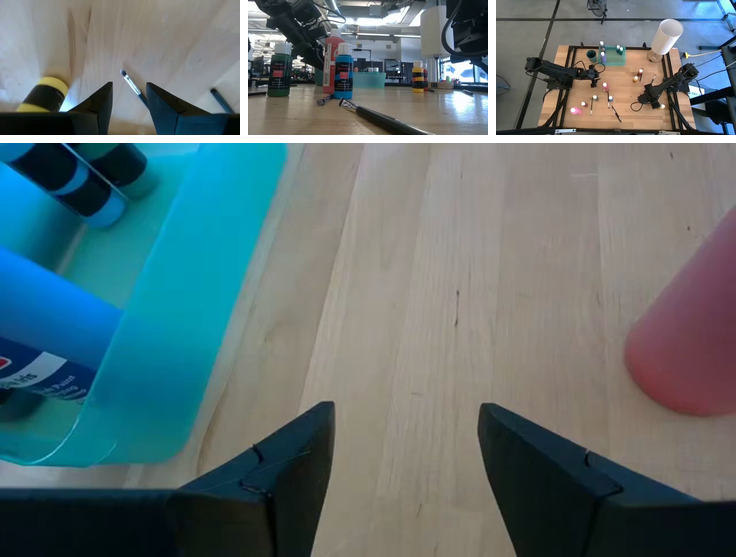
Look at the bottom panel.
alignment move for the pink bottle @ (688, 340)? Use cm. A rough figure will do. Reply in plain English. To point right at the pink bottle @ (688, 340), I need to shift 9cm right and 2cm up.
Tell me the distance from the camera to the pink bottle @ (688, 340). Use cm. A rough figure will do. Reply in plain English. The distance between the lens and the pink bottle @ (688, 340) is 12cm.
